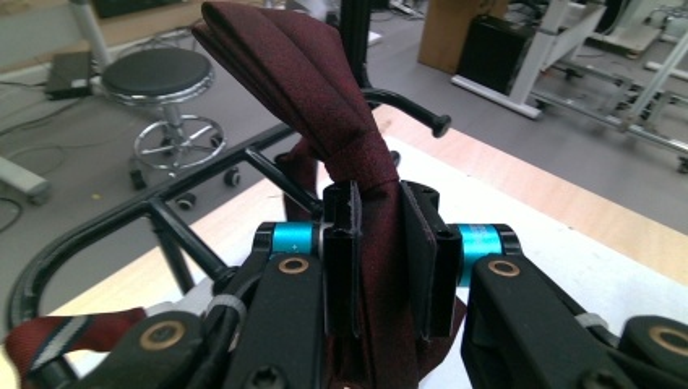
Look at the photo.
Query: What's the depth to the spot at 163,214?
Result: The spot at 163,214 is at a depth of 0.13 meters.
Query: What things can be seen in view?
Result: A gripper, a tie, a black metal frame, a table, a wheeled stool, and white metal frames on wheels
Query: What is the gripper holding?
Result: A dark red tie
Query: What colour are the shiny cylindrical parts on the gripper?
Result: Bright blue
